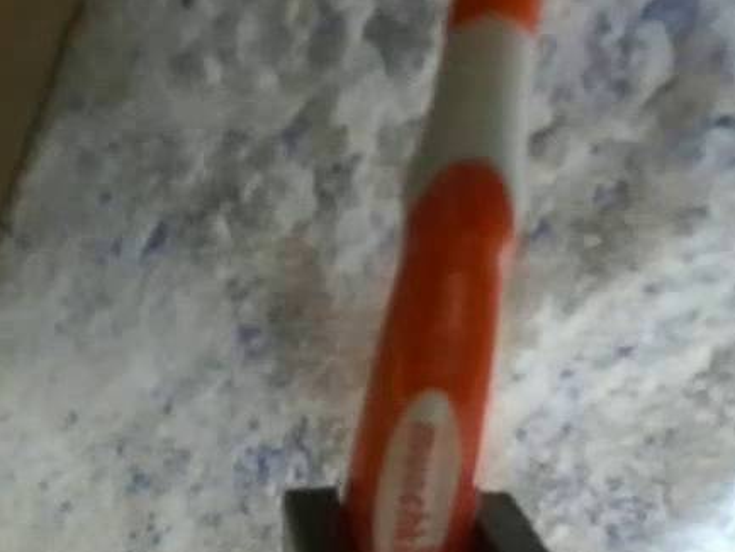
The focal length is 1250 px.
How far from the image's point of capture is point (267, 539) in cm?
20.4

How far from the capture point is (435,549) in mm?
142

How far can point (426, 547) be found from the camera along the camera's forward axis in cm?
14.3

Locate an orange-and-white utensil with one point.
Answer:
(447, 276)

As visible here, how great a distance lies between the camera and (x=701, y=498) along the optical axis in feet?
0.66

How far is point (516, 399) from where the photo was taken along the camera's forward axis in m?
0.19

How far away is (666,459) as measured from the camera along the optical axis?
199 millimetres

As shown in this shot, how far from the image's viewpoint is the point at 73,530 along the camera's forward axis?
20.2cm
